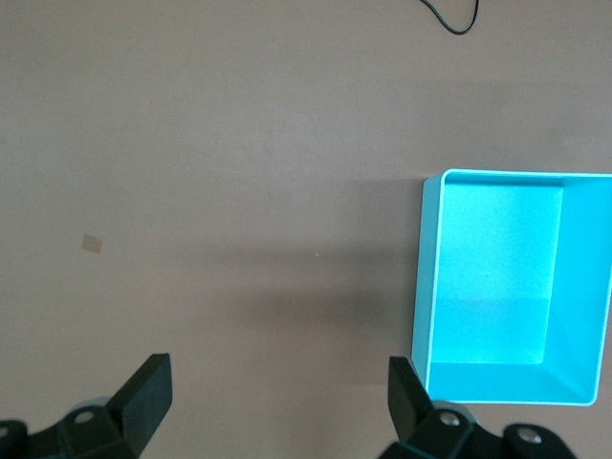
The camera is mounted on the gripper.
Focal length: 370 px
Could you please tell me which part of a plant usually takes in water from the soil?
A plant's roots usually take in water from the soil.
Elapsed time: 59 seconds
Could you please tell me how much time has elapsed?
The elapsed time is 59 seconds.
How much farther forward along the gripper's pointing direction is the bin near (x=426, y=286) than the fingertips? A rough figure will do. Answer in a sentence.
In the gripper's forward direction, the gap from the tips to the bin near (x=426, y=286) measures 14 inches.
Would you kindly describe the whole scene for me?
The camera looks down at a plain, greyish surface with an open, empty container on the right. Parts of a gripper reach in from the bottom edge, and a dark cable curves in at the top. There is also a small tan patch on the left and some soft shadows near the middle.
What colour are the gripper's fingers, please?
They are black.
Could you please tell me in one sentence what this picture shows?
It shows an empty, bright blue bin on a plain greyish surface, with two black gripper fingers at the bottom edge.
